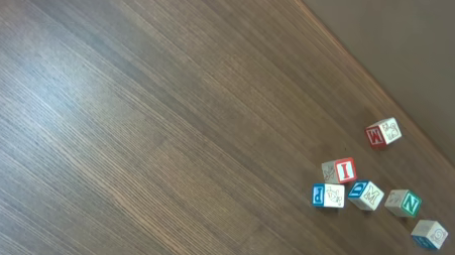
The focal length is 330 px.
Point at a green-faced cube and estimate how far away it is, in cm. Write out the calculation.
Location: (404, 202)
Opposite edges: (396, 216), (409, 190)
Apparent size = √((409 - 396)² + (216 - 190)²) = 29 px
Actual size ≈ 4.2 cm
Depth = focal length × actual size / apparent size = 330 × 4.2 / 29 = 47.8 cm
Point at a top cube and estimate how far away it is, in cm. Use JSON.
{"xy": [383, 134], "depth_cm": 46.0}
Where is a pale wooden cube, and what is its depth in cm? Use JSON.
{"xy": [428, 233], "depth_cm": 47.0}
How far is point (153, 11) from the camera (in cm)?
41.8
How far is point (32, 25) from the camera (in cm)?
37.7
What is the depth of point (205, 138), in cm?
42.2
